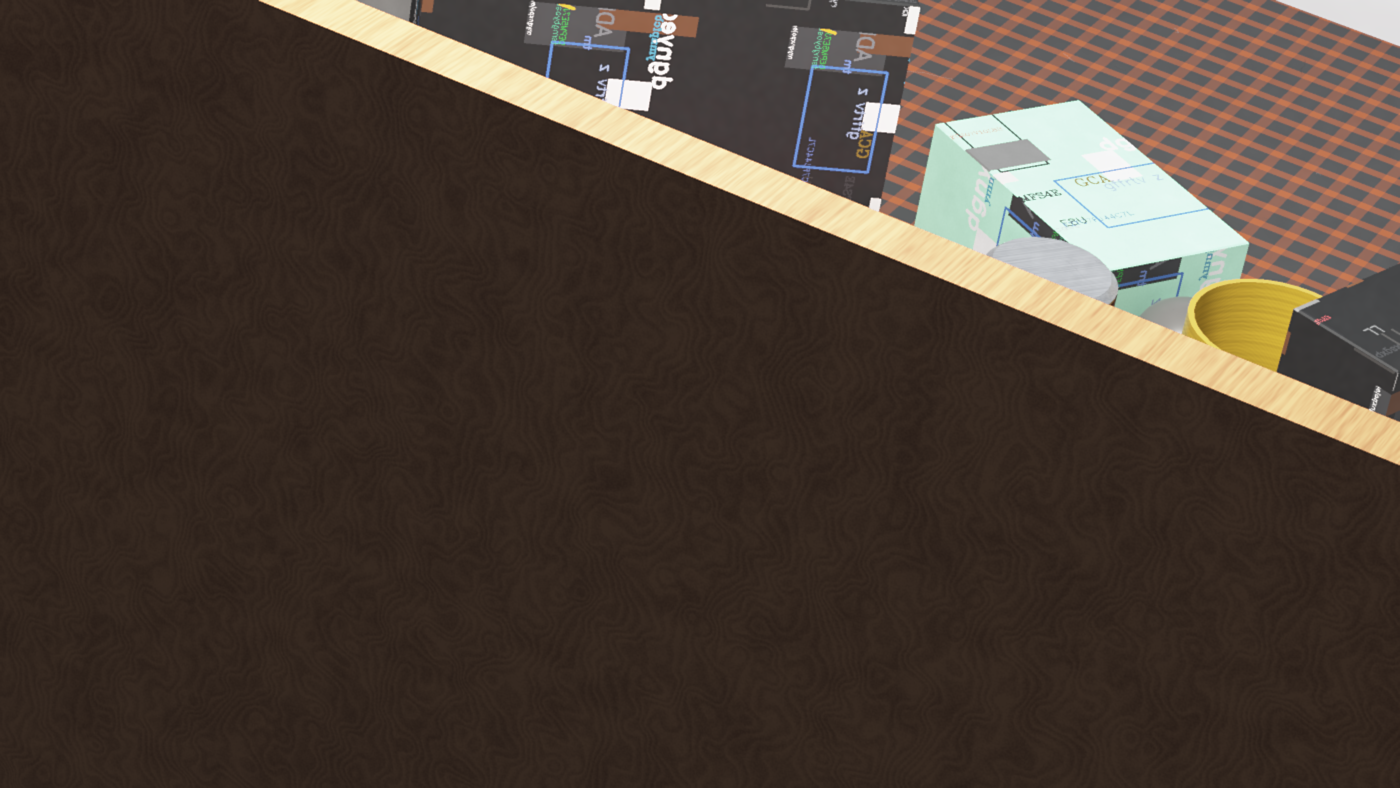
[request] What's the front-to-back distance from the point at (486, 365) to the point at (1121, 129), relative to the camera in feet?
[reply] In this image, the point at (1121, 129) is behind the point at (486, 365) by roughly 3.7 ft.
[request] How far is the point at (486, 365) located from the point at (1011, 303) in feet?
[reply] Between the point at (486, 365) and the point at (1011, 303), the distance is 0.6 ft.
[request] Could you estimate how far the point at (1161, 256) is from the camera in feet?
[reply] The camera's distance to the point at (1161, 256) comes out to 6.8 ft.
[request] Which of the two, the point at (1105, 126) or the point at (1011, 303), is further from the camera?
[reply] Out of the point at (1105, 126) and the point at (1011, 303), the one further from the camera is the point at (1105, 126).
[request] Which is at less depth: the point at (750, 64) or the point at (121, 384)?
[reply] Between the point at (750, 64) and the point at (121, 384), the one more in the foreground is the point at (121, 384).
[request] Measure how far the point at (1161, 256) and the point at (1121, 129) are from each other. In feet, please.
[reply] The real-world distance between the point at (1161, 256) and the point at (1121, 129) is approximately 0.9 ft.
[request] The point at (1105, 126) and the point at (750, 64): distance in feet?
[reply] The point at (1105, 126) and the point at (750, 64) are 1.6 ft apart.
